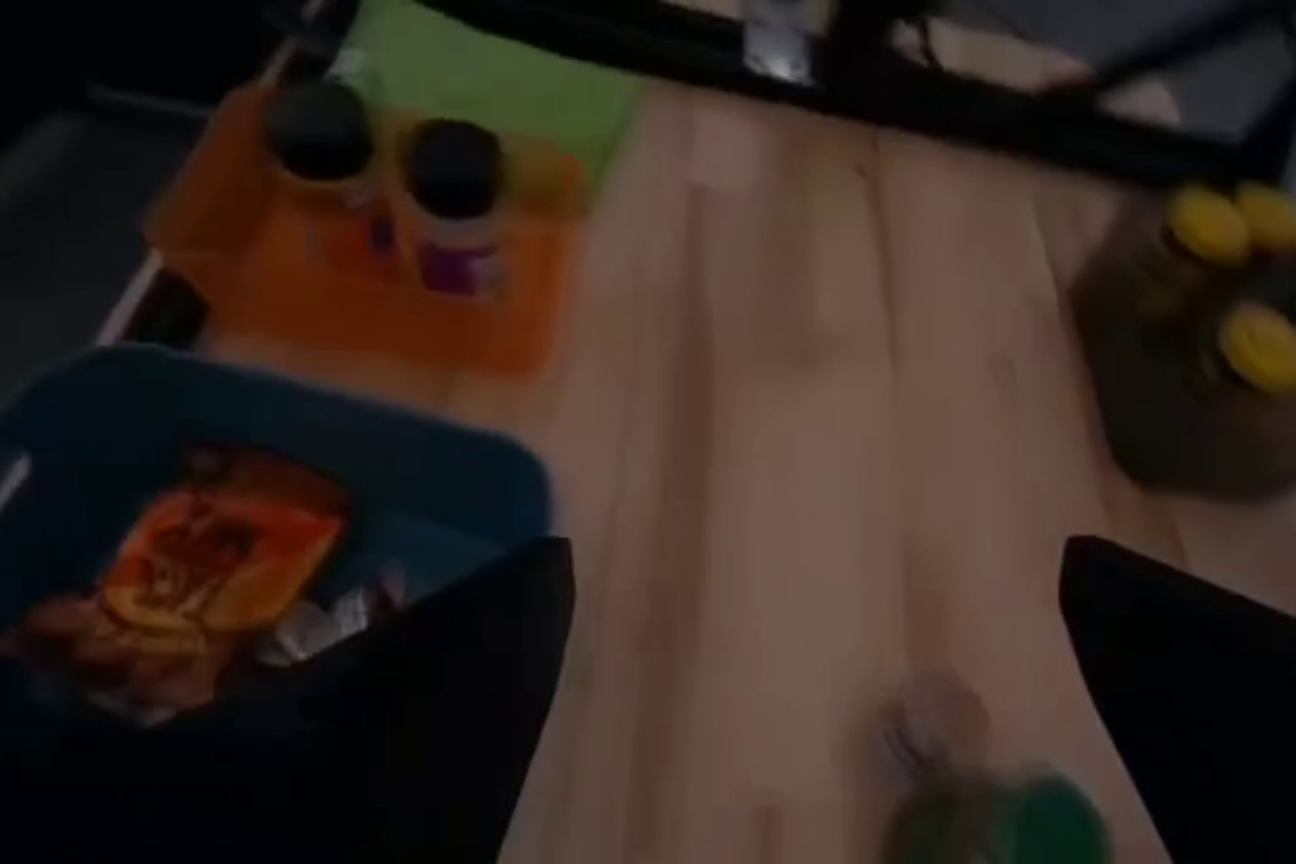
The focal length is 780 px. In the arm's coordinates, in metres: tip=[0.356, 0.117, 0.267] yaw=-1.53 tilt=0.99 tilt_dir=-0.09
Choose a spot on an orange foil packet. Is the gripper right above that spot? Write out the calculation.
Orange foil packet: at (236, 531)
Where the gripper would land: (661, 860)
Gap right in the image: about -0.189 m
Gap up in the image: about 0.109 m
Image right, in the arm's axes = (cos(yaw), sin(yaw)) = (cos(-1.53), sin(-1.53)) = (0.041, -0.999)
Image up, in the arm's axes = (-sin(yaw), cos(yaw)) = (0.999, 0.041)
Move = gap right * image right + gap up * image up = -0.189 * (0.041, -0.999) + 0.109 * (0.999, 0.041) = (0.101, 0.193) m
Target = tip + move = (0.356, 0.117) + (0.101, 0.193) = (0.457, 0.310) m
Distance to move = sqrt(0.101^2 + 0.193^2) = 0.218 m
Lined up (within 0.02 m)? 0.218 >= 0.02, so no
